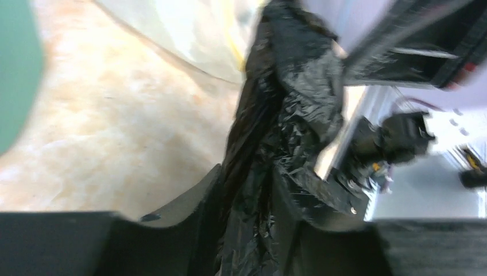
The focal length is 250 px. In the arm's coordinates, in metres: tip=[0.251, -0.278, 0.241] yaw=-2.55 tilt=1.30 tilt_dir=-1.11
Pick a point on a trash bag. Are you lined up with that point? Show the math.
Trash bag: pixel (288, 123)
Spot straight below the gripper: (247, 170)
Offset right in the picture ≈ 0.004 m
Offset up in the picture ≈ 0.015 m
Picture right, in the arm's axes = (cos(yaw), sin(yaw)) = (cos(-2.55), sin(-2.55)) = (-0.830, -0.558)
Picture up, in the arm's axes = (-sin(yaw), cos(yaw)) = (0.558, -0.830)
Move = offset right × picture right + offset up × picture up = 0.004 × (-0.830, -0.558) + 0.015 × (0.558, -0.830) = (0.005, -0.015) m
New position = tip + move = (0.251, -0.278) + (0.005, -0.015) = (0.256, -0.293) m
Distance to move = √(0.005² + (-0.015)²) = 0.016 m
Lined up (within 0.02 m)? 0.016 < 0.02, so yes
